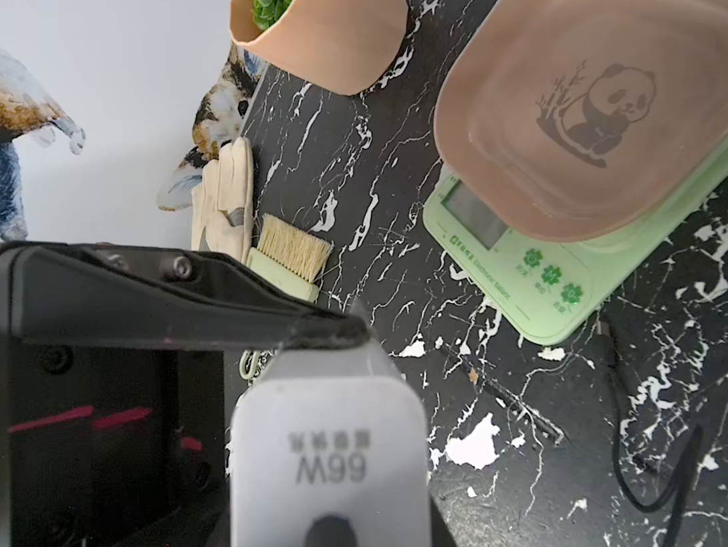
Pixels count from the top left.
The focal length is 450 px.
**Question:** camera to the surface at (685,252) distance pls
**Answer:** 9.6 inches

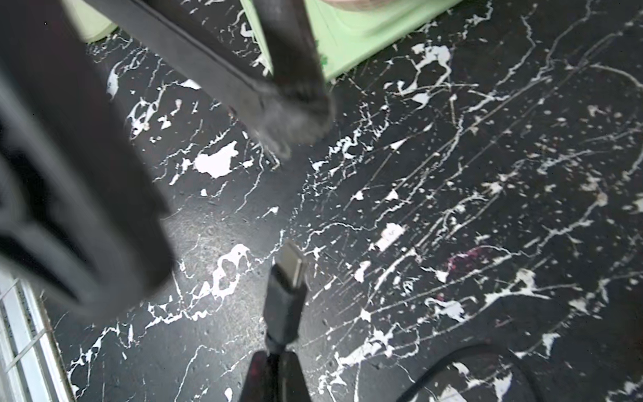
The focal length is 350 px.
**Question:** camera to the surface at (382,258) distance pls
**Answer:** 9.3 inches

